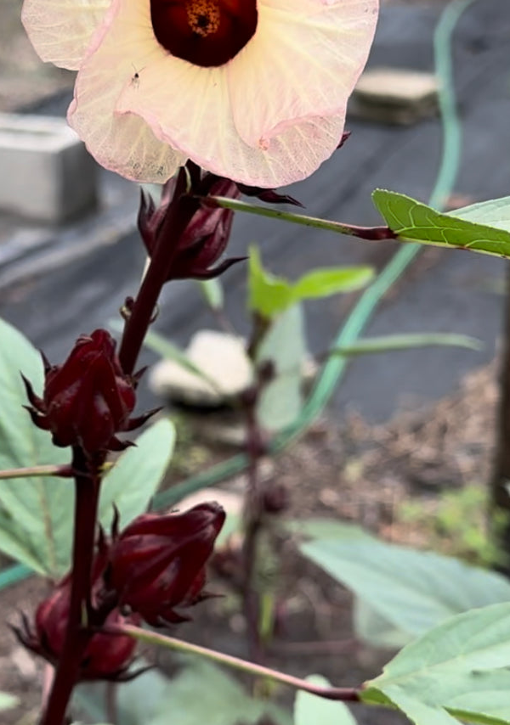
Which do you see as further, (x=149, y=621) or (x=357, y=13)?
(x=149, y=621)

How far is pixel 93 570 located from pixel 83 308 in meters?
2.10

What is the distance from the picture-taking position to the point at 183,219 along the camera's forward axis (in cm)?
36

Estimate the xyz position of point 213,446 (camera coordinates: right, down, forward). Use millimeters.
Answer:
(-77, 154, 2157)

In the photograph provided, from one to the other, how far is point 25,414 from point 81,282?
6.81 ft

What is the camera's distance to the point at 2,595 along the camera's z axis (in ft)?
5.76

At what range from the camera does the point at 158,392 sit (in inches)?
90.4

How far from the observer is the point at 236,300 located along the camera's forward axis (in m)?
2.65

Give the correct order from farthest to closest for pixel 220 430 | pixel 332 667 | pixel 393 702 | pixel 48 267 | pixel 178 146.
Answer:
pixel 48 267
pixel 220 430
pixel 332 667
pixel 393 702
pixel 178 146

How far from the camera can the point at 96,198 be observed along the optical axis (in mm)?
2941

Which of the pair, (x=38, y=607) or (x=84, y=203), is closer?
(x=38, y=607)

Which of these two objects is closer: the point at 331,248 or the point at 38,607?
the point at 38,607

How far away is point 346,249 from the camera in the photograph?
293cm

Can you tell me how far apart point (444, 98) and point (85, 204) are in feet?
4.47

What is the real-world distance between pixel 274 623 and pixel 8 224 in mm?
1937

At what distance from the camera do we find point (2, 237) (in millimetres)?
2805

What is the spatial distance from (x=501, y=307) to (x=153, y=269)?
2404 millimetres

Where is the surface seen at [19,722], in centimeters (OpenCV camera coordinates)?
(-31, 47, 154)

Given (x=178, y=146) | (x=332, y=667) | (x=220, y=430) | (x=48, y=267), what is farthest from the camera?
(x=48, y=267)

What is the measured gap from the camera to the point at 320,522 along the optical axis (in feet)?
3.90

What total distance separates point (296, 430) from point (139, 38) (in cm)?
127

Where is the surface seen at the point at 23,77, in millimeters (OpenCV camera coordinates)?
(-732, -902, 3574)

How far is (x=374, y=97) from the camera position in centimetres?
380
